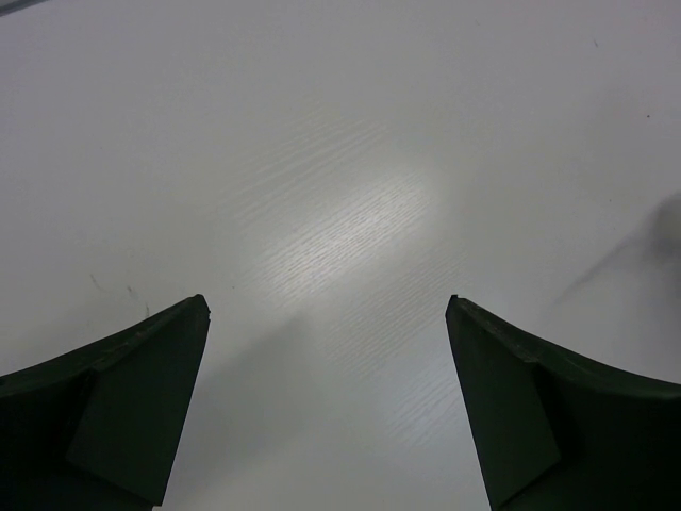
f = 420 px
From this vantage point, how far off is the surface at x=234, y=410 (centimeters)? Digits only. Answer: 27.6
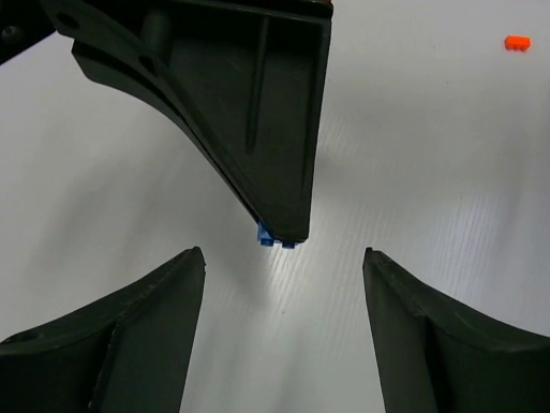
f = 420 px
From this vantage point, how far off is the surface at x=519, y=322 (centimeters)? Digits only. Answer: 33.9
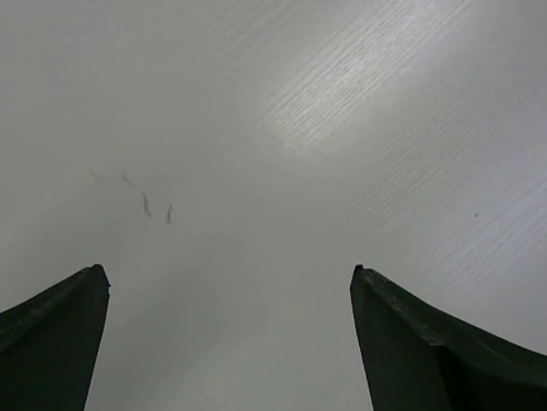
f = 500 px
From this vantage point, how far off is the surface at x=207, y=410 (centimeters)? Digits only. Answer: 35.8
